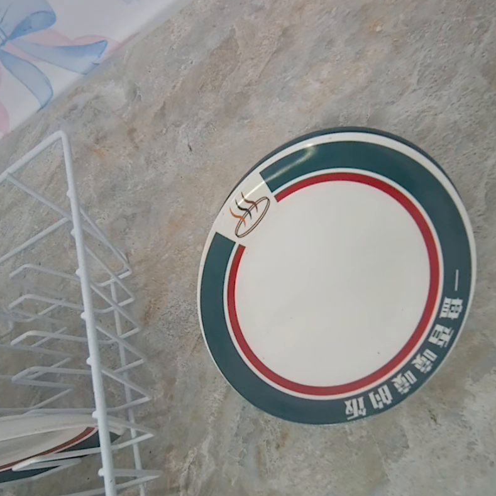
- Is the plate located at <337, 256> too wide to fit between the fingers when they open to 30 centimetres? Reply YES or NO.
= NO
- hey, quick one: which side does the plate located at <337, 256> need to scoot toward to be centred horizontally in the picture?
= left
